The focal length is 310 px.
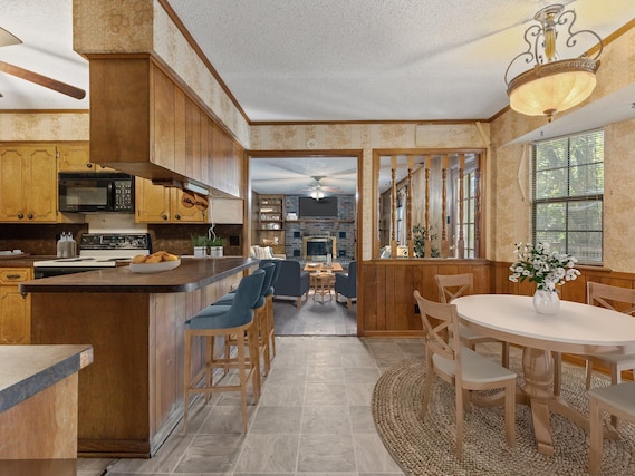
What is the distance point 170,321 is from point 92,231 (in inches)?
111

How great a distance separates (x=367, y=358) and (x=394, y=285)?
38.9 inches

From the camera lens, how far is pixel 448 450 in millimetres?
1775

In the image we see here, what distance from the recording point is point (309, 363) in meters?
2.98

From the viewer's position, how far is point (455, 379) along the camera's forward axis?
68.9 inches

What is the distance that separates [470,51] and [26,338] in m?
5.05

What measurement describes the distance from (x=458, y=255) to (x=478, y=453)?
252 cm

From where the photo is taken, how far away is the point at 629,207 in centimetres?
262

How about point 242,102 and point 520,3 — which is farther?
point 242,102

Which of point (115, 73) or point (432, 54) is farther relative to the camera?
point (432, 54)

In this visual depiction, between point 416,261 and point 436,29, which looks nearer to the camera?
point 436,29

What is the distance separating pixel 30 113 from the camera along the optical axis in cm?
361

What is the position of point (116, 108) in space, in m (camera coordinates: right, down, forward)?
(-1.22, -0.79, 1.90)

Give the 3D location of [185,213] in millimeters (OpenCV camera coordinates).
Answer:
(-1639, -307, 3879)

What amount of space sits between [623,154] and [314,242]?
7.42 m

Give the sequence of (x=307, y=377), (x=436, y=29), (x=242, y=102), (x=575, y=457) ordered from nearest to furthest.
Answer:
(x=575, y=457) → (x=436, y=29) → (x=307, y=377) → (x=242, y=102)

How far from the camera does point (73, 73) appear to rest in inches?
107

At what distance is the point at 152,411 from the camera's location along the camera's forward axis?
5.85 feet

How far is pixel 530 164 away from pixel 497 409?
260 cm

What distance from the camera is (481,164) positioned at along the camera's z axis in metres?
3.78

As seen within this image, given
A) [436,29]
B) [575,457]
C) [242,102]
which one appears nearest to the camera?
[575,457]

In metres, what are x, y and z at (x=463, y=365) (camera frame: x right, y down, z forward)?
(0.89, 0.77, 1.87)

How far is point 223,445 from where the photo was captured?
1.86 m
